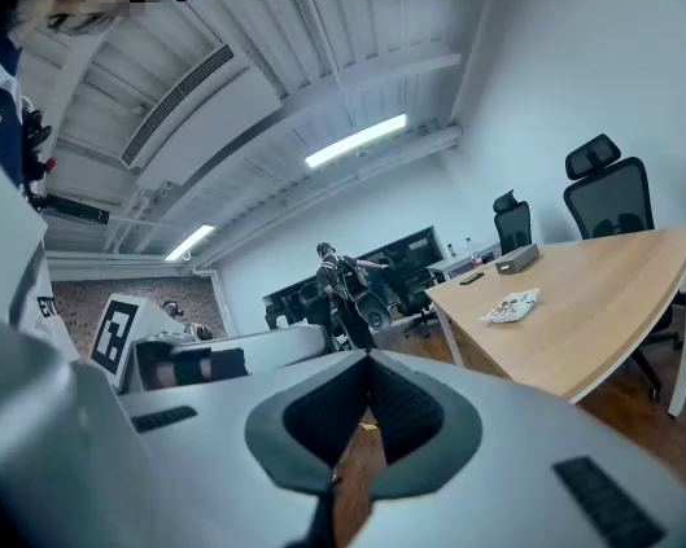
Which lies at a shorter distance from the camera: the surface at (518, 127) or the surface at (488, 296)?
the surface at (488, 296)
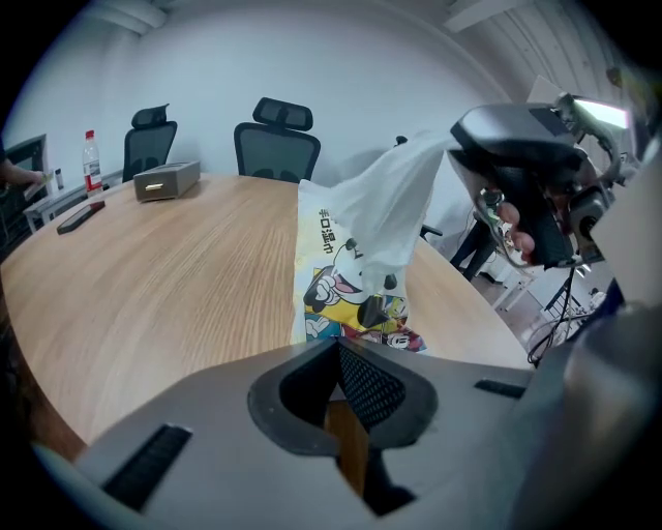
Which lies at a shorter distance from the camera: the surface at (193, 230) or the surface at (207, 169)?
the surface at (193, 230)
